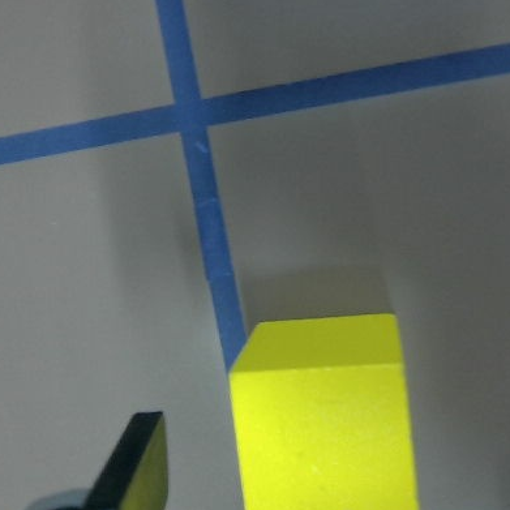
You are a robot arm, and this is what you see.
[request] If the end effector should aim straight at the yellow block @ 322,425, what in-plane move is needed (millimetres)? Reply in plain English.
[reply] 6 mm to the left and 3 mm down, then it's aligned.
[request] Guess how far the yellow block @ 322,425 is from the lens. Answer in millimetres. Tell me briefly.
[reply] Roughly 164 mm from the viewpoint.
